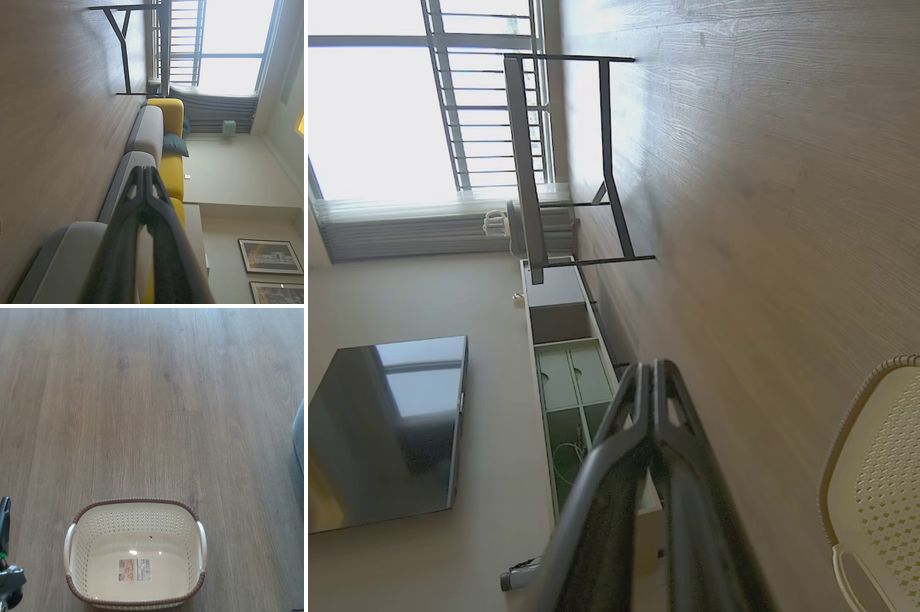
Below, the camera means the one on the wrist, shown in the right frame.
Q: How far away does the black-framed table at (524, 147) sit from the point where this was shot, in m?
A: It's roughly 1.317 m from the lens.
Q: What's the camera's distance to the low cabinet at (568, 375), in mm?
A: The camera is 1899 mm from the low cabinet at (568, 375).
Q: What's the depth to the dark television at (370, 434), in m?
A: I'd estimate 1.925 m.
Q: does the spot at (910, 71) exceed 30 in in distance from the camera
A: no
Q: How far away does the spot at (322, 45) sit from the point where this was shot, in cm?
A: 287.3 cm from the camera.
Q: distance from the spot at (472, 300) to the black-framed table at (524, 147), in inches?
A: I'd say 72.3 in.
